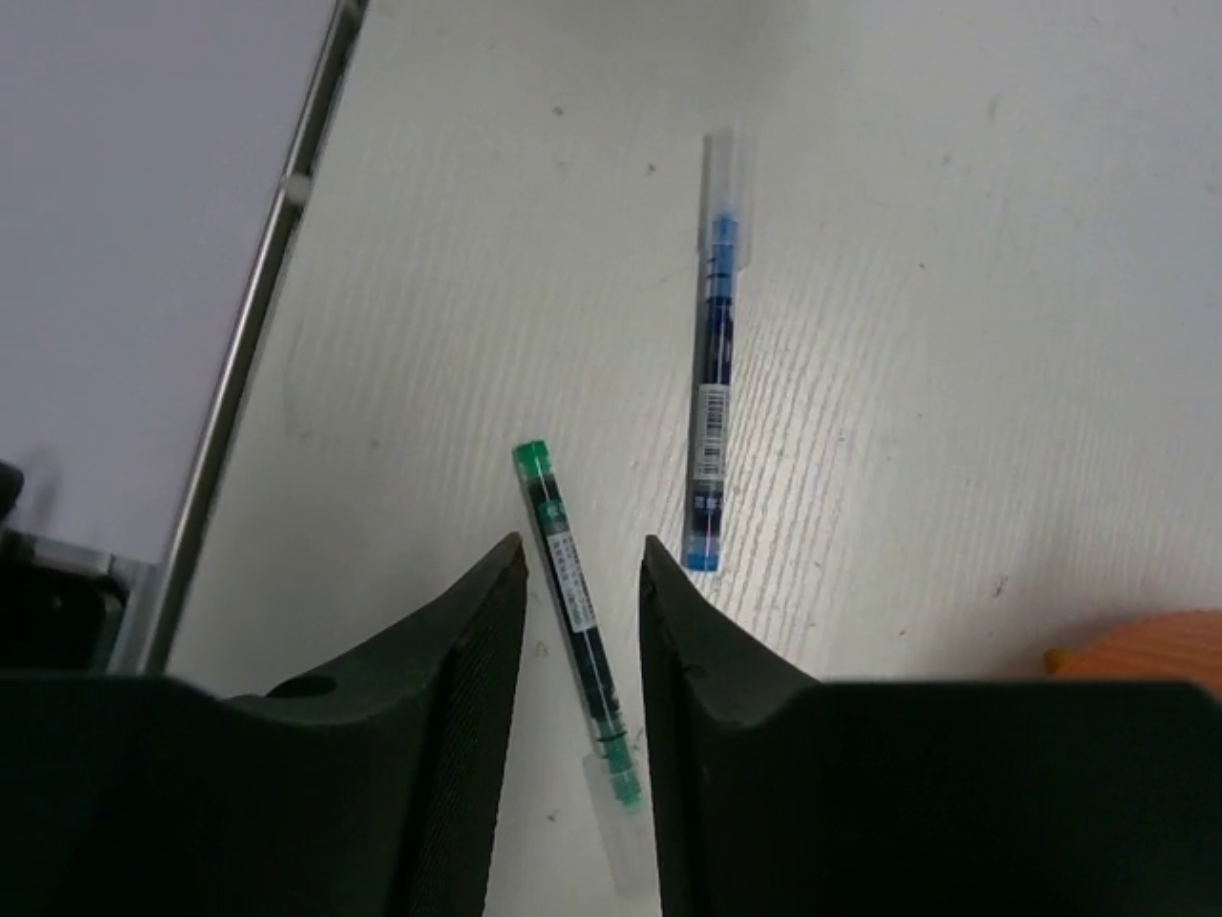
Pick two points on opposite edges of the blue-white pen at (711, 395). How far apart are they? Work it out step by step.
True size ≈ 14.4 cm
Edge pixels: (702, 574), (726, 129)
Size in pixels = √((726 − 702)² + (574 − 129)²) = 446 px
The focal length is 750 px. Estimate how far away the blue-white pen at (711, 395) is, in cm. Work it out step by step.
Distance from the camera = focal length × true size ÷ size in pixels = 750 × 14.4 ÷ 446 = 24.2 cm
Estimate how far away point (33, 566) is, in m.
0.216
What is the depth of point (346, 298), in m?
0.230
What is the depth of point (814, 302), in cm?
24.3
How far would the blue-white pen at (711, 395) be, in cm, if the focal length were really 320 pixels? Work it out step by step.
Distance from the camera = focal length × true size ÷ size in pixels = 320 × 14.4 ÷ 446 = 10.3 cm
